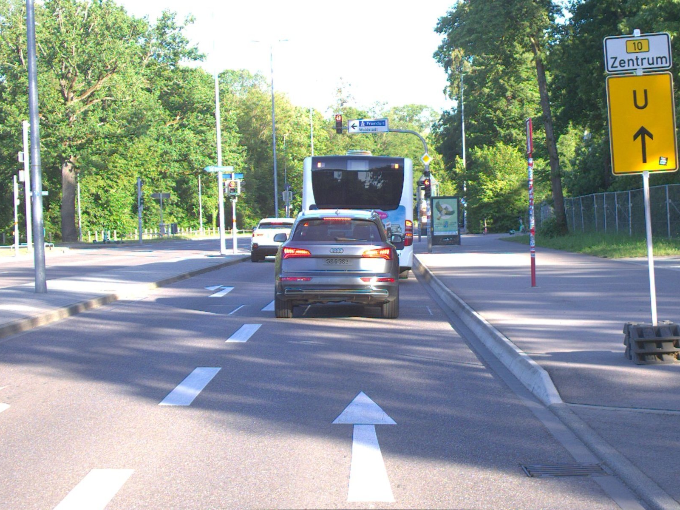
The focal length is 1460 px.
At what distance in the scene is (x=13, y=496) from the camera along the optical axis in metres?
8.00

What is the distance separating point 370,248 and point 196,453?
11881 mm

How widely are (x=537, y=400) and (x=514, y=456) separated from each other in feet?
9.65

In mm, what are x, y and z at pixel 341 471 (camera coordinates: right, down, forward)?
(9, 1307, 8855)

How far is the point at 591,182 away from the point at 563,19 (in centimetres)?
1586

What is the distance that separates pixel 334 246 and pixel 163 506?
44.3 feet

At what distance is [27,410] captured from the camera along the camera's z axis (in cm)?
1143

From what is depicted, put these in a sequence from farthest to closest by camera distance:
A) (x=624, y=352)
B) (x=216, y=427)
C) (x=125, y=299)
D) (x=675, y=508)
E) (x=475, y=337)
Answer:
1. (x=125, y=299)
2. (x=475, y=337)
3. (x=624, y=352)
4. (x=216, y=427)
5. (x=675, y=508)

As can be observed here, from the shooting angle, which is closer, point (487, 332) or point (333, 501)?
point (333, 501)

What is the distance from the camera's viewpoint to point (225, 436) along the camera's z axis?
10.2 metres

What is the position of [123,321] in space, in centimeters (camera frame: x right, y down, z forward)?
(-311, 95, 2091)

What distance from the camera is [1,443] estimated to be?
986cm

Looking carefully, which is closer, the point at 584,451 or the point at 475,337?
the point at 584,451

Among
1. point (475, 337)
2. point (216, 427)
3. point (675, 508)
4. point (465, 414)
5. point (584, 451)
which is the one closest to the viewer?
point (675, 508)

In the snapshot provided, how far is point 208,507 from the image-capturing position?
7787 mm

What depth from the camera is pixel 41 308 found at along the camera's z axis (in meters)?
21.5

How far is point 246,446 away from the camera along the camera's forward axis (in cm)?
982

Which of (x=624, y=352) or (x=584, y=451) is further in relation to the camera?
(x=624, y=352)

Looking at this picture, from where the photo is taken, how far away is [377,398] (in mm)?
12384

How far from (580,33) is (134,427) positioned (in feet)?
190

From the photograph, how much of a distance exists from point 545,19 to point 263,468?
57090 mm

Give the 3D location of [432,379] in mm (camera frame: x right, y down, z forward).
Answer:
(887, 1185, 13923)

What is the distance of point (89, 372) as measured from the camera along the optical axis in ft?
46.3
